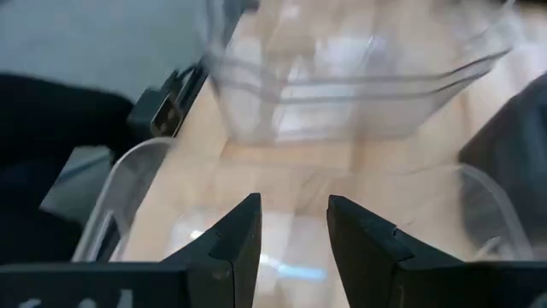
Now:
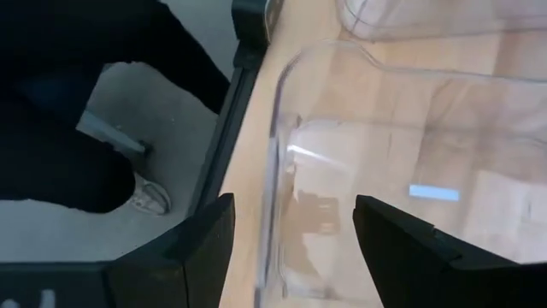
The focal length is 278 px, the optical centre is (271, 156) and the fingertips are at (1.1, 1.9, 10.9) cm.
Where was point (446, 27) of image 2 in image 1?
[310, 134]
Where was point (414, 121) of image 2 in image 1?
[286, 206]
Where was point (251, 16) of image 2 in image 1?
[139, 125]
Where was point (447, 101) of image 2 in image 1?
[314, 190]
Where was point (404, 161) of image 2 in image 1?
[277, 242]
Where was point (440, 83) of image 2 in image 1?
[308, 176]
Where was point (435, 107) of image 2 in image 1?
[304, 195]
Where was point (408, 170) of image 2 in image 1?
[281, 250]
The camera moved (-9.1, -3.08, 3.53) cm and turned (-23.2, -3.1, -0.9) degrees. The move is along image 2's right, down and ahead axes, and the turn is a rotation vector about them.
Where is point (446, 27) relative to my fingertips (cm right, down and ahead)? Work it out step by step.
In image 1: (310, 134)
Lens distortion: small
With the camera's turn undone = (310, 134) rotated by (23.2, 3.1, 0.9) degrees = (333, 10)
Parallax in x = 333 - 446 = -113 px
Pixels from centre = 333 - 271 = 62 px
Depth = (focal length * move right - pixels from centre * move ahead) / parallax = (278 * (-9.1) - 62 * 3.53) / (-113) = (-2529.8 - 218.86) / (-113) = -2748.66 / (-113) = 24.3 cm
Right of the camera: about 15.5 cm
Down from the camera: about -11.4 cm
From the fingertips = (right, down, depth) - fingertips = (15.5, -11.4, 24.3) - (1.1, 1.9, 10.9) = (14.4, -13.3, 13.4) cm
Is that point where the fingertips would close? no
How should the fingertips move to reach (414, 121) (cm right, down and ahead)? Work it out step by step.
In image 1: (286, 206)
Lens distortion: small
With the camera's turn undone = (286, 206) rotated by (23.2, 3.1, 0.9) degrees = (302, 92)
Parallax in x = 302 - 414 = -112 px
Pixels from centre = 302 - 271 = 31 px
Depth = (focal length * move right - pixels from centre * move ahead) / parallax = (278 * (-9.1) - 31 * 3.53) / (-112) = (-2529.8 - 109.43) / (-112) = -2639.23 / (-112) = 23.6 cm
Right of the camera: about 12.3 cm
Down from the camera: about -3.0 cm
From the fingertips = (right, down, depth) - fingertips = (12.3, -3.0, 23.6) - (1.1, 1.9, 10.9) = (11.2, -4.9, 12.7) cm
Is that point where the fingertips would close? no
